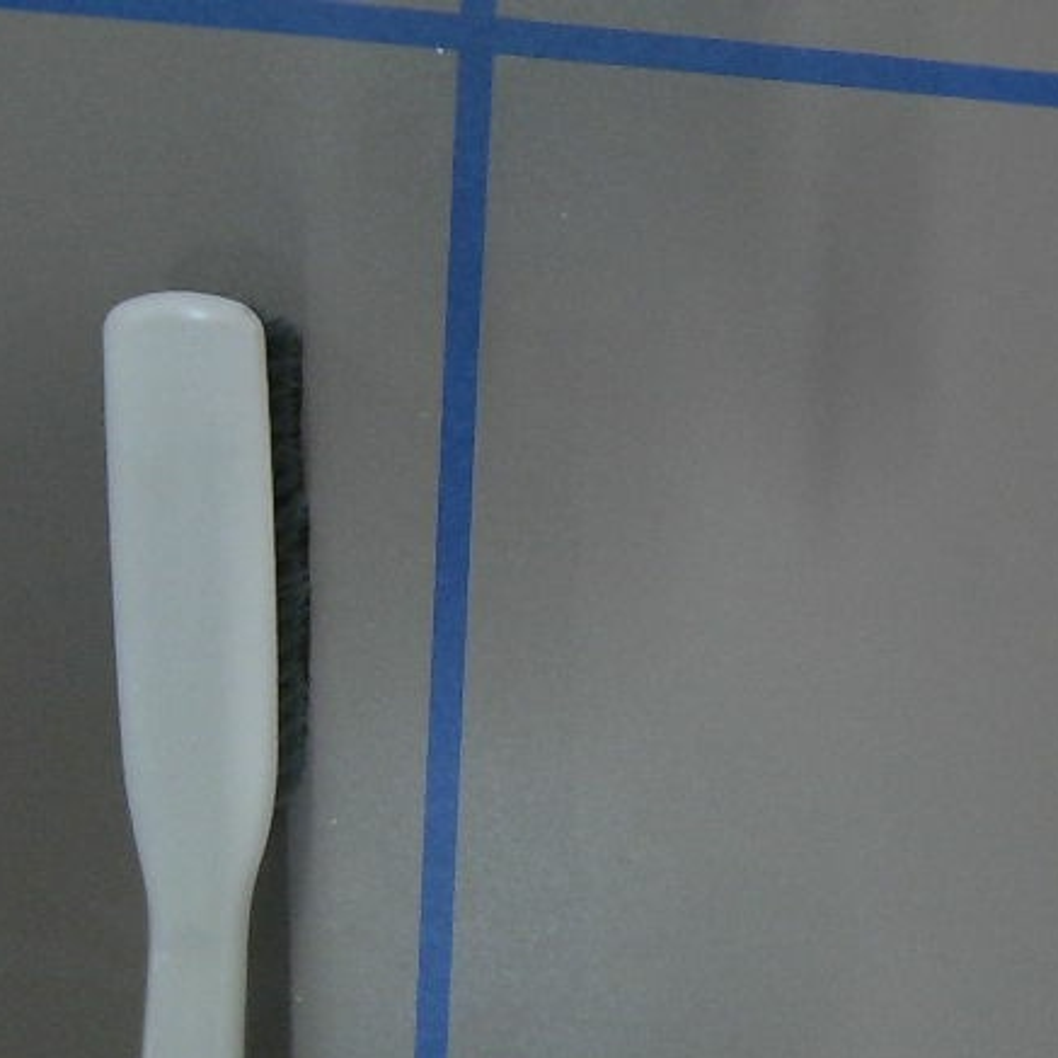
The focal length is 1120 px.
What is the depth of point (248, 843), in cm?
30.1
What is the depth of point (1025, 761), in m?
0.352
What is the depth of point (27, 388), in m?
0.314
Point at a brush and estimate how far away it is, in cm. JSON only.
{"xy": [207, 502], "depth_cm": 28.5}
